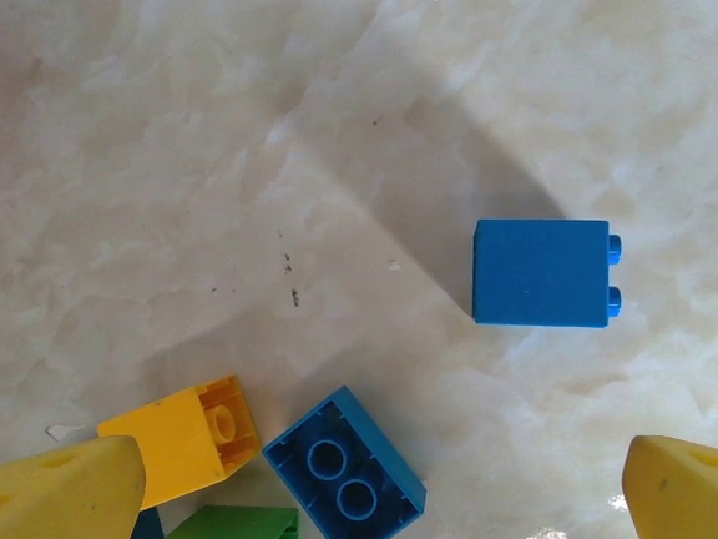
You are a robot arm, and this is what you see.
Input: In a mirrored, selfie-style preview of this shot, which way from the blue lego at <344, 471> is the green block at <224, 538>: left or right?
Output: right
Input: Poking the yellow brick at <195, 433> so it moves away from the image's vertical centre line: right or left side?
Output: right
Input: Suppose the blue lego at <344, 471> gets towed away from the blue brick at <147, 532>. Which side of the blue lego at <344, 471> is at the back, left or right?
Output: left
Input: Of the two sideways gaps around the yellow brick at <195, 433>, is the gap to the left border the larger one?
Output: no
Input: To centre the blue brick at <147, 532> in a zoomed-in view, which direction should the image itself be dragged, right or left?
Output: right
